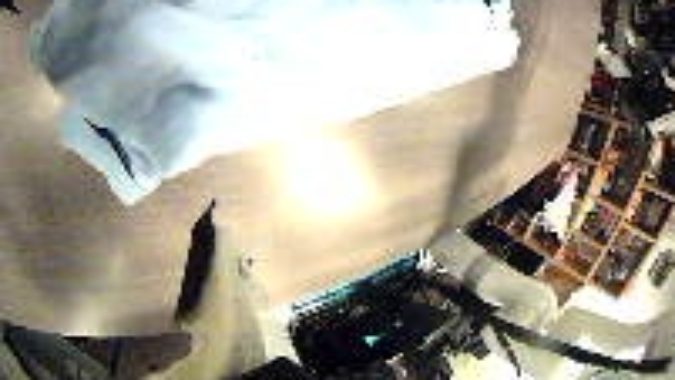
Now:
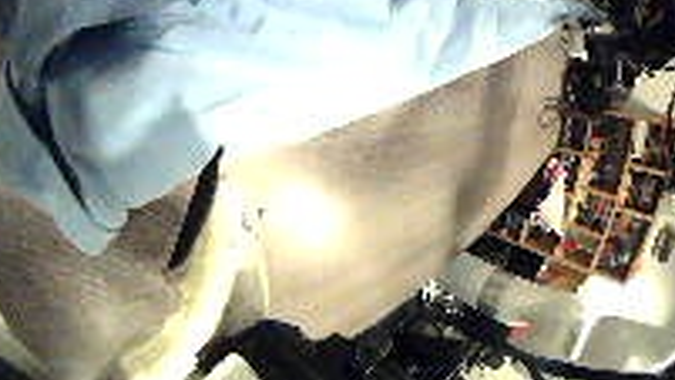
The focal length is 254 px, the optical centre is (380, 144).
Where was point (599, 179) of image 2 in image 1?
[610, 192]
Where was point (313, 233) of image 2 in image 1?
[341, 188]
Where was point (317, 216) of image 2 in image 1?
[345, 177]
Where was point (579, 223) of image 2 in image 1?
[583, 231]
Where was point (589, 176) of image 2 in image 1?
[600, 187]
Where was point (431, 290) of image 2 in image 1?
[427, 262]
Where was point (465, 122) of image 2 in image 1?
[469, 120]
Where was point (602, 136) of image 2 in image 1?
[621, 150]
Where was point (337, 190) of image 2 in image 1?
[362, 159]
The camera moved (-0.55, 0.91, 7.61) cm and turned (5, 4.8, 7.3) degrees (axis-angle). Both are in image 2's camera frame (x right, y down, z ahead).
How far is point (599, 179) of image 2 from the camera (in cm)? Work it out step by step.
In image 1: (610, 192)
Lens distortion: too large to triangulate
Estimated depth: about 181.0 cm
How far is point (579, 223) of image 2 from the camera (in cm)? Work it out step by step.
In image 1: (583, 231)
Lens distortion: too large to triangulate
Estimated depth: about 189.2 cm
